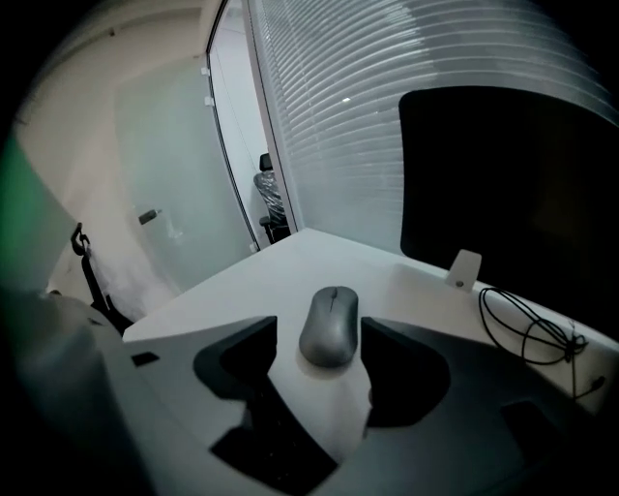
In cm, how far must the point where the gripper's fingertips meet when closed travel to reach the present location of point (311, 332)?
5.5

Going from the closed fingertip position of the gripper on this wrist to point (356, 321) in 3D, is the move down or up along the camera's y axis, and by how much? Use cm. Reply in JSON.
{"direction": "down", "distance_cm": 3.0}

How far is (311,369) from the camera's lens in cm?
12.5

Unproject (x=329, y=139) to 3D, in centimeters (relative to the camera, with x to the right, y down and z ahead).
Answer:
(3.4, -23.7, 27.6)

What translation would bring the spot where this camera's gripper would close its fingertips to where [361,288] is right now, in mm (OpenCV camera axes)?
(78, 7, 102)

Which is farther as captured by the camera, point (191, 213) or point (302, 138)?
point (191, 213)

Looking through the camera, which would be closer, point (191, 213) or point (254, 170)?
point (191, 213)

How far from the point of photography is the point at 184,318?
20.8 cm

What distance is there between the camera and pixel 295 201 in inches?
19.00

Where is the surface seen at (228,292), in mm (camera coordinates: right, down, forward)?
(-168, 86, 258)

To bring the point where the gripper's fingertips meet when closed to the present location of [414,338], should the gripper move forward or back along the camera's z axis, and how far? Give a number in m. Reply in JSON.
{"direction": "back", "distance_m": 0.053}

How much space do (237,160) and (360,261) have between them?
58.54 inches

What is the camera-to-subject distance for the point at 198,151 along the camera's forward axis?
0.867 meters

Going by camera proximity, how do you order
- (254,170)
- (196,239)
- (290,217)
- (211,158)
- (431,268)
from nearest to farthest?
1. (431,268)
2. (290,217)
3. (211,158)
4. (196,239)
5. (254,170)

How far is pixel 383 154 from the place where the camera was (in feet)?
0.689

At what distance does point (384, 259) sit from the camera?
0.255 metres

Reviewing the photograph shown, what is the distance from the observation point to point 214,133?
2.853 feet

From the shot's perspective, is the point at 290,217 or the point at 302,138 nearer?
the point at 302,138

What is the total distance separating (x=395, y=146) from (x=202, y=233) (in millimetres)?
1452

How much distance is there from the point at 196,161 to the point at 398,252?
1.462 metres

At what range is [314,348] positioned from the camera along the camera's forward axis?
0.129m

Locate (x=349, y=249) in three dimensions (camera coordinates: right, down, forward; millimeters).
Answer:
(76, 3, 306)

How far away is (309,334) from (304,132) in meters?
0.427

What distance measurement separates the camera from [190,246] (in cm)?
108.4

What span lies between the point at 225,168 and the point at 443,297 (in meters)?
1.467

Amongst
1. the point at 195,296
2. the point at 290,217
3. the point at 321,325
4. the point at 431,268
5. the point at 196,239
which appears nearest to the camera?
the point at 321,325

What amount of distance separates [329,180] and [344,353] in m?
0.337
